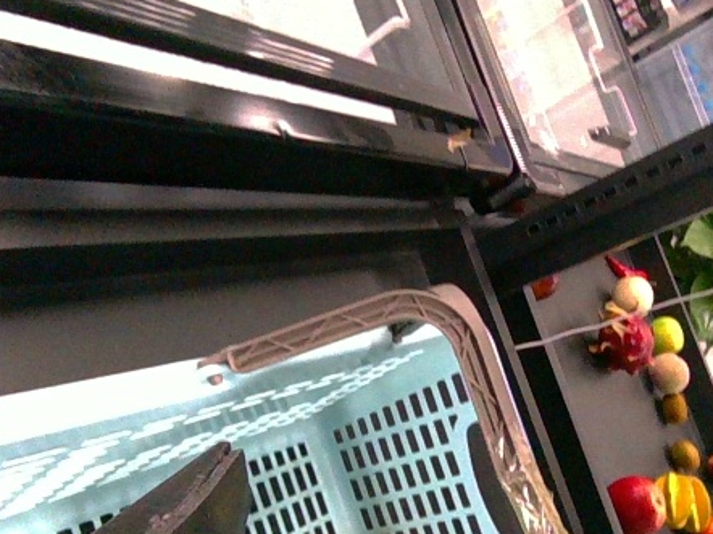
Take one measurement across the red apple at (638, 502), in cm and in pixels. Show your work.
Real size ≈ 9.0 cm
Edge pixels: (629, 477), (649, 533)
Apparent size = √((649 − 629)² + (533 − 477)²) = 59 px
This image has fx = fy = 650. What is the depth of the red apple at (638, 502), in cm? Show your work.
Distance from the camera = focal length × real size / apparent size = 650 × 9.0 / 59 = 99.2 cm
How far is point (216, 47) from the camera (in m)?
0.411
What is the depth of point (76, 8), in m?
0.332
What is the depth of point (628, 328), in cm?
110.9
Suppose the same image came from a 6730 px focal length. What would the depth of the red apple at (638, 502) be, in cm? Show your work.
Distance from the camera = focal length × real size / apparent size = 6730 × 9.0 / 59 = 1026.6 cm
